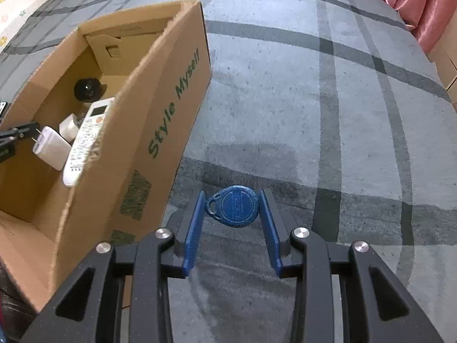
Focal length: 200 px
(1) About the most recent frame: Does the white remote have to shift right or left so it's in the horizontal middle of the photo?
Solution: right
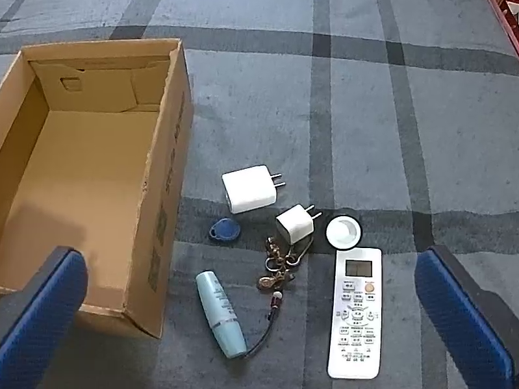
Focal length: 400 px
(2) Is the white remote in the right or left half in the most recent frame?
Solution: right
